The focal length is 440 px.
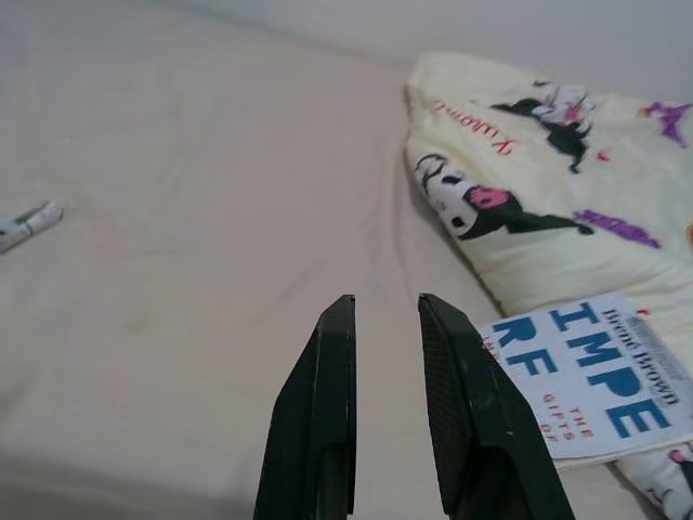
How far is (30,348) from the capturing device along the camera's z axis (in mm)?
375

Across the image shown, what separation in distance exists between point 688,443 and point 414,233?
0.331 metres

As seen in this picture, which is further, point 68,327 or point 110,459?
point 68,327

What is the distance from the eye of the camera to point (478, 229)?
495 millimetres

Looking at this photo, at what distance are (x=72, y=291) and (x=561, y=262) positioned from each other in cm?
47.9

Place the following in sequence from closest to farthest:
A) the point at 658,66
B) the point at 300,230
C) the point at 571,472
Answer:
the point at 571,472
the point at 300,230
the point at 658,66

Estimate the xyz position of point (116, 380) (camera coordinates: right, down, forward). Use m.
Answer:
(-0.194, 0.107, 0.371)

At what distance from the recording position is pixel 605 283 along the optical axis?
1.436ft

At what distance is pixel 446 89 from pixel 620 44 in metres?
0.389

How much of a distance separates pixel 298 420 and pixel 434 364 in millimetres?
36

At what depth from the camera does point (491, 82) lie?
788 millimetres

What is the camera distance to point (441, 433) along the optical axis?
3.34 inches

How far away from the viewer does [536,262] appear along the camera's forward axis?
1.484 feet

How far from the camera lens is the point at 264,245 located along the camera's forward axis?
501mm

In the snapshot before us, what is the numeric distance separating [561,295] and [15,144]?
2.122 ft

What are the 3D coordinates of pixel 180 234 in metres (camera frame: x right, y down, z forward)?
(-0.184, -0.022, 0.489)

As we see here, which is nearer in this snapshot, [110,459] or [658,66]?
[110,459]

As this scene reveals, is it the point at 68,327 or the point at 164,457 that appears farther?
the point at 68,327

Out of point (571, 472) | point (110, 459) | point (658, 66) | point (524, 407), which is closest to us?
point (524, 407)

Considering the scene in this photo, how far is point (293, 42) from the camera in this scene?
0.892 metres

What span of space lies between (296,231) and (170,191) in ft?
0.528

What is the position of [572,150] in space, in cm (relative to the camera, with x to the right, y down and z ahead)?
(35.7, -16.5, 69.0)

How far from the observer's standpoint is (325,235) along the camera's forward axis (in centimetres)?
52.8
